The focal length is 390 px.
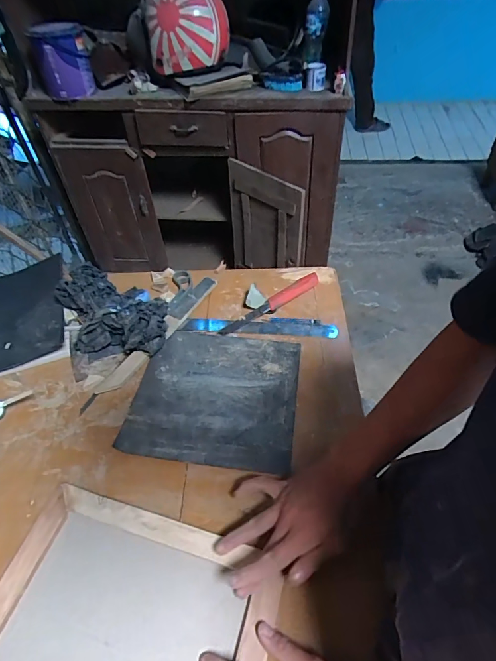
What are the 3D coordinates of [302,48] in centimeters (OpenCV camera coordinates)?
(16.0, -82.6, 113.0)

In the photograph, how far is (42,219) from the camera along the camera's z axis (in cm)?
159.2

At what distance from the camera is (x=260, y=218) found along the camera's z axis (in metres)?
1.253

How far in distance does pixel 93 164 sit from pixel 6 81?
14.37 inches

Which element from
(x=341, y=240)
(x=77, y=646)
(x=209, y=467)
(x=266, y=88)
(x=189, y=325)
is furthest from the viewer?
(x=341, y=240)

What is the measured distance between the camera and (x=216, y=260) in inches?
71.32

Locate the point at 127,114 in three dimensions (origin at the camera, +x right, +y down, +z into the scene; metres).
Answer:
(-0.356, -0.640, 1.151)

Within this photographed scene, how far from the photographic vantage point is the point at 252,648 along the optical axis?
388mm

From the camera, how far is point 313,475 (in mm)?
444

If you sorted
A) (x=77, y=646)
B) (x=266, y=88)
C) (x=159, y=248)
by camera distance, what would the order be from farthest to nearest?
(x=159, y=248) → (x=266, y=88) → (x=77, y=646)

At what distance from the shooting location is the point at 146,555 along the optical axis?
1.466ft

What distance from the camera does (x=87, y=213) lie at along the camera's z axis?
1462 mm

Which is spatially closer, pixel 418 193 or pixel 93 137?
pixel 93 137

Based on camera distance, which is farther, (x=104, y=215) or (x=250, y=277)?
(x=104, y=215)

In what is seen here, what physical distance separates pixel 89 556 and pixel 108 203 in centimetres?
124.2

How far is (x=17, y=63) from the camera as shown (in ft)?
4.122

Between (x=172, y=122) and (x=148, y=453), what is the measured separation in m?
1.006

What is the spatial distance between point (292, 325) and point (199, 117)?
80.6cm

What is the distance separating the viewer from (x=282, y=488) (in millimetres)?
462

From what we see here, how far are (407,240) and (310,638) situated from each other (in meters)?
2.005

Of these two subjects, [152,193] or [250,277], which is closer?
[250,277]

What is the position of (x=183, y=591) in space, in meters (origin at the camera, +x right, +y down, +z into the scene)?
(-0.070, 0.284, 0.428)

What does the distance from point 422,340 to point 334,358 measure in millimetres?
1148
